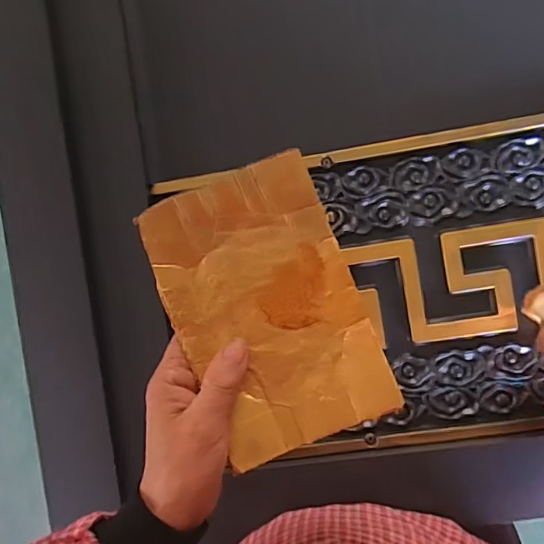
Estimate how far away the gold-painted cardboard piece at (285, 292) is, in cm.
30.7
